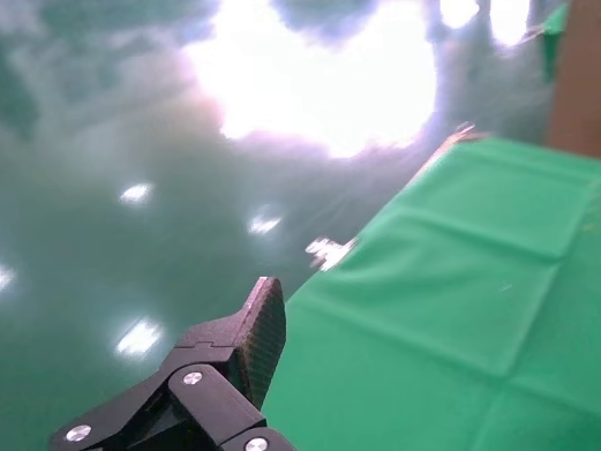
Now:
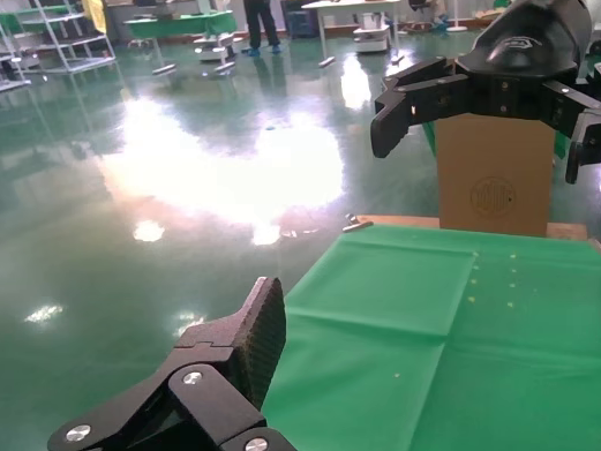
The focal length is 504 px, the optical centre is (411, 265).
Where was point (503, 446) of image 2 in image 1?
out of view
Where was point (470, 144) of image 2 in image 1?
[592, 70]
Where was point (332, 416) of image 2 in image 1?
[440, 316]
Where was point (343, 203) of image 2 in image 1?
[436, 121]
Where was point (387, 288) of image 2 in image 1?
[499, 203]
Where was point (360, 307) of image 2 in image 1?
[471, 216]
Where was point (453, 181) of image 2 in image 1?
[566, 109]
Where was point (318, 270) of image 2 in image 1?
[430, 174]
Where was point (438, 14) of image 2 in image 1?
out of view
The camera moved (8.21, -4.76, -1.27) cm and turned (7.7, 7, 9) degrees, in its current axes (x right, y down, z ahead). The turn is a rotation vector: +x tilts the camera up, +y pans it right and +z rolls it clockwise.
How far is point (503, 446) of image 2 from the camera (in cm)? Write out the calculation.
Match in image 1: out of view, so can't triangulate
Estimated depth ≈ 64.3 cm
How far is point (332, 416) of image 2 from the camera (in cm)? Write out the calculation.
Match in image 1: (440, 316)
Lens distortion: small
Without the rotation = (440, 316) rotated by (-7.7, -7, -9) degrees = (392, 385)
Shift in x = 392 - 332 = 60 px
Pixels from centre = 392 - 411 = -19 px
Depth = (focal length * move right - pixels from centre * move ahead) / shift = (504 * 8.21 - (-19) * (-1.27)) / 60 = (4137.84 - 24.13) / 60 = 4113.71 / 60 = 68.6 cm
